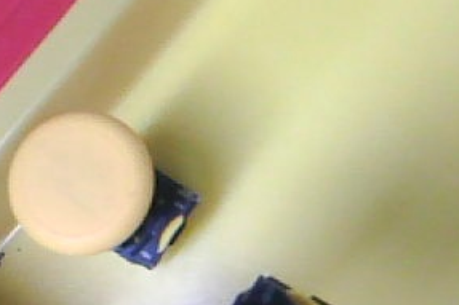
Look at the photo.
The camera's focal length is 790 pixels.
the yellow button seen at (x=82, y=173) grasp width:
3.8 centimeters
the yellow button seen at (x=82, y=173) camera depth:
20.1 centimeters
